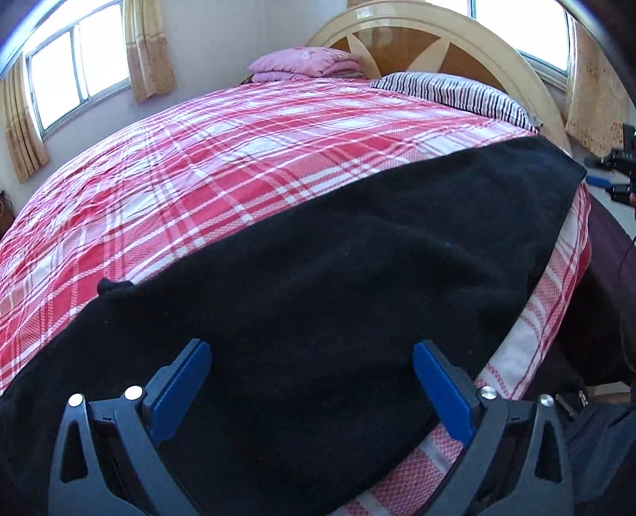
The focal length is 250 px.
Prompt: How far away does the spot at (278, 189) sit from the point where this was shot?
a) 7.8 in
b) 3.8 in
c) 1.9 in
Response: a) 7.8 in

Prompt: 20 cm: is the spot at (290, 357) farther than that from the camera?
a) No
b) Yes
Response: a) No

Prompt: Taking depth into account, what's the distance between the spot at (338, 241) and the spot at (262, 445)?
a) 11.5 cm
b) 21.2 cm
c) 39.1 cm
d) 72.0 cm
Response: a) 11.5 cm

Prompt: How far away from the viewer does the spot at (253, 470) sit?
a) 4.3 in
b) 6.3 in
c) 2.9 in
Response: c) 2.9 in

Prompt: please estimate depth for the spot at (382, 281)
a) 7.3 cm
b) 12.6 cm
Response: b) 12.6 cm

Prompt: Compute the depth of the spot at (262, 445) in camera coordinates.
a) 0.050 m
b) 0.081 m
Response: b) 0.081 m

